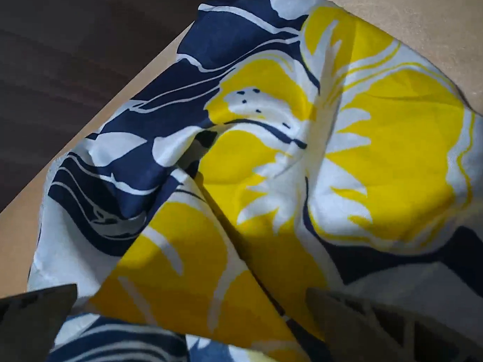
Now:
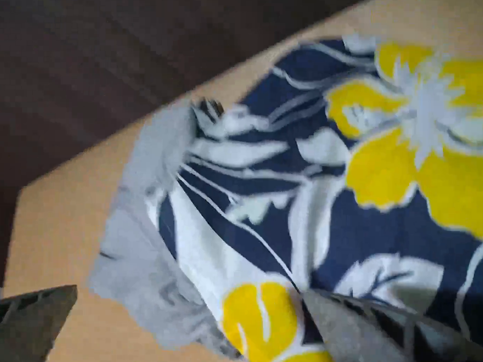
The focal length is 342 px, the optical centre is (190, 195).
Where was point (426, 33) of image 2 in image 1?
out of view
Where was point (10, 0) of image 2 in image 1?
out of view
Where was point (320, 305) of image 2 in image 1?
on the gripper
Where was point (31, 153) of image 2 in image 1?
out of view
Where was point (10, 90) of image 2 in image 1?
out of view
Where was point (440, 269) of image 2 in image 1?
out of view
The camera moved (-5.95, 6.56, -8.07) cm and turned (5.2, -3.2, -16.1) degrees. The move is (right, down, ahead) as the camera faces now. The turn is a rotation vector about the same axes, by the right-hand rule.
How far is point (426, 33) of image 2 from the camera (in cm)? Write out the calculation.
In image 1: out of view, so can't triangulate
Depth ≈ 24.9 cm
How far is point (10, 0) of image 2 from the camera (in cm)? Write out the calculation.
In image 1: out of view, so can't triangulate
Depth ≈ 82.9 cm
